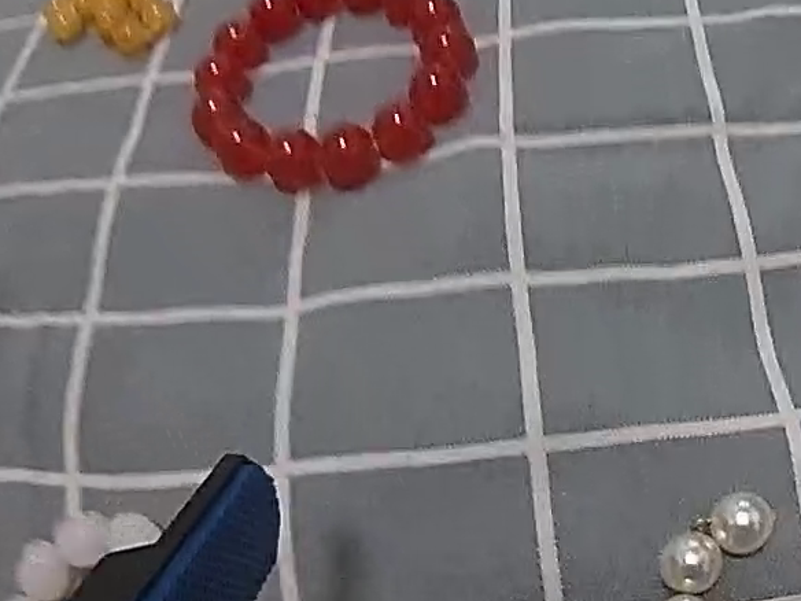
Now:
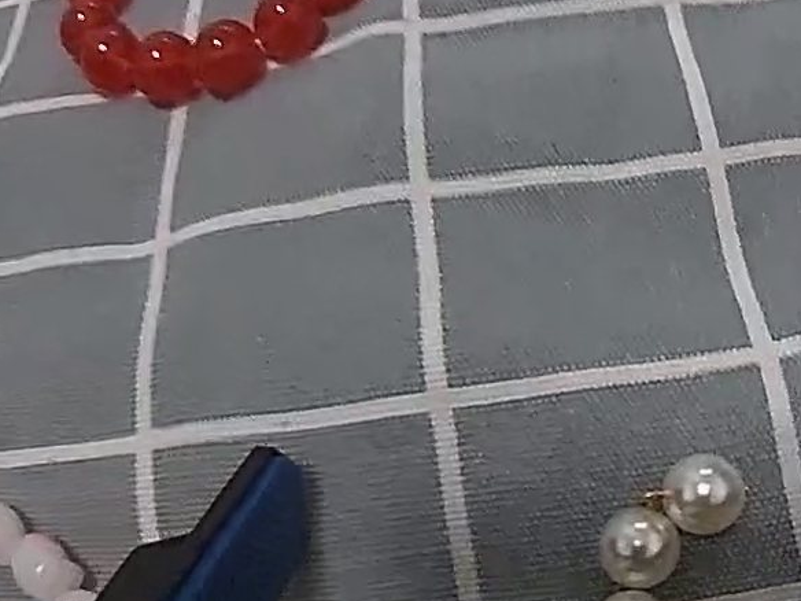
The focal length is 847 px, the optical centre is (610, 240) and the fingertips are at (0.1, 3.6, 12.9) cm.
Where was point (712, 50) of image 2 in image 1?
[752, 175]
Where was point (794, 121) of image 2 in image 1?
out of view
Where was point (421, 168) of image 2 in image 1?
[519, 261]
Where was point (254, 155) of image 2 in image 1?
[373, 238]
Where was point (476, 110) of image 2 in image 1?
[563, 216]
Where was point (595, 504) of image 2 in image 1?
[657, 528]
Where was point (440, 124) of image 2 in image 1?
[534, 226]
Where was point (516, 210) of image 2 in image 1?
[596, 299]
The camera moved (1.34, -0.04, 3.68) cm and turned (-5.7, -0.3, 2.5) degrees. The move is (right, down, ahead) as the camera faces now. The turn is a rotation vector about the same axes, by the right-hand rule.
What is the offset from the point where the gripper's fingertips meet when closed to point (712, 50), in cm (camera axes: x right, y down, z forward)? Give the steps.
Same point in image 1: (752, 175)
Lens distortion: small
With the camera's turn undone = (752, 175) rotated by (5.7, 0.3, -2.5) degrees = (754, 83)
Shift in x = 754 - 712 = 42 px
Pixels from centre = 754 - 610 = 144 px
Depth = (focal length * move right - pixels from centre * move ahead) / shift = (847 * 1.34 - 144 * 3.68) / 42 = (1134.98 - 529.92) / 42 = 605.06 / 42 = 14.4 cm
Right of the camera = (x - centre x) * depth / focal length = (712 - 610) * 14.4 / 847 = 1.7 cm
Down from the camera = (y - centre y) * depth / focal length = (50 - 240) * 14.4 / 847 = -3.2 cm
From the fingertips = (right, down, depth) - fingertips = (1.7, -3.2, 14.4) - (0.1, 3.6, 12.9) = (1.6, -6.8, 1.5) cm
If I closed now, would that point be between the fingertips? no
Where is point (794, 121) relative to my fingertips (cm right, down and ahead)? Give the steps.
Same point in image 1: out of view, so can't triangulate
Estimated depth ~ 14.5 cm
Right of the camera = (x - centre x) * depth / focal length = (794 - 610) * 14.5 / 847 = 3.1 cm
Down from the camera = (y - centre y) * depth / focal length = (121 - 240) * 14.5 / 847 = -2.0 cm
From the fingertips = (right, down, depth) - fingertips = (3.1, -2.0, 14.5) - (0.1, 3.6, 12.9) = (3.0, -5.6, 1.6) cm
If I closed now, would that point be between the fingertips? no
